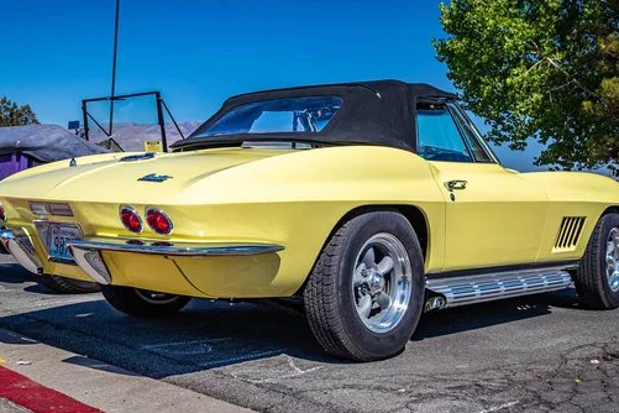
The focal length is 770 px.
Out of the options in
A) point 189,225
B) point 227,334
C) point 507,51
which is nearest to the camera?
point 189,225

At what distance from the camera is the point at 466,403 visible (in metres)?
3.19

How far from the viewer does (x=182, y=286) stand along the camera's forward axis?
3.43m

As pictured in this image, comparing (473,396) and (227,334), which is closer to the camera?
(473,396)

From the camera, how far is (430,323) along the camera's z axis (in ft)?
17.0

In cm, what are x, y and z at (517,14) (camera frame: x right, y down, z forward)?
(753, -697, 2783)

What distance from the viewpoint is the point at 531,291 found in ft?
16.0

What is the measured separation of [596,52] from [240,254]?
23.1 meters

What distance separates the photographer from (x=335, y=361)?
394 cm

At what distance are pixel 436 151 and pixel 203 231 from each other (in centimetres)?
196

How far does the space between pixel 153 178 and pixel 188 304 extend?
2.47 m

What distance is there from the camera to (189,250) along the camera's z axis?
3166 mm

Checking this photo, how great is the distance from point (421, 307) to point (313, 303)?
77 cm

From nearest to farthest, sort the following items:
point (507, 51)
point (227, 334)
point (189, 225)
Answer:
1. point (189, 225)
2. point (227, 334)
3. point (507, 51)

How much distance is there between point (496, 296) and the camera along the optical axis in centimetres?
455

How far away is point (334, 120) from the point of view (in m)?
4.38

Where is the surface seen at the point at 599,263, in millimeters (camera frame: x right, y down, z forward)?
(2143, 424, 5680)

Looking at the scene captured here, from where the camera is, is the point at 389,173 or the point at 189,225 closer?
the point at 189,225

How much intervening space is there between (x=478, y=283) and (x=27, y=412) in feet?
8.77

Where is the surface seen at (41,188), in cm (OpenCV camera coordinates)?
(-138, -9, 395)

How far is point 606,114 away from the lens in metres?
22.4

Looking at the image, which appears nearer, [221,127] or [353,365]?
[353,365]

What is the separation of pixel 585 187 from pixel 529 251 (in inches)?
36.4
